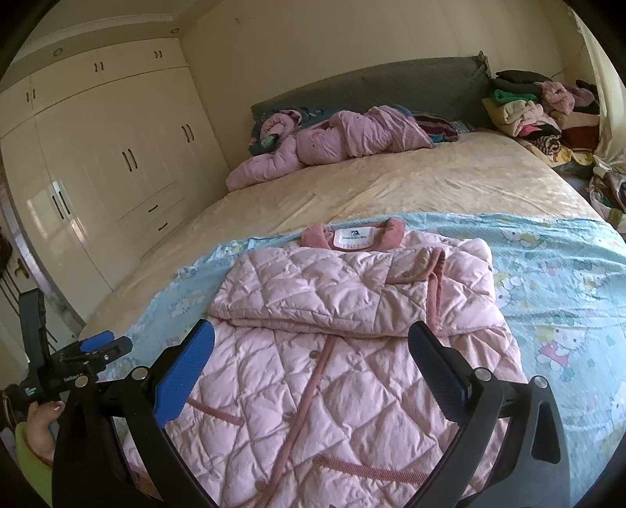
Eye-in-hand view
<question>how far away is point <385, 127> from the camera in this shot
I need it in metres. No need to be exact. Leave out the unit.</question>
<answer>1.11</answer>
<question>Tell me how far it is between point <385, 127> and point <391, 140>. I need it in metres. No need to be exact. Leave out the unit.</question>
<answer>0.08</answer>
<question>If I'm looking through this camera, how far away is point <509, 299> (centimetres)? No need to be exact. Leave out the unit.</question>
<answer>29</answer>
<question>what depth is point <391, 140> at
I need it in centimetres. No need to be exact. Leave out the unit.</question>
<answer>114</answer>
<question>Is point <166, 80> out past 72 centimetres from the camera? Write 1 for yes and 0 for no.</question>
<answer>1</answer>
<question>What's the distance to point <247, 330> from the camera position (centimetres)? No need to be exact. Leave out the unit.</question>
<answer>40</answer>
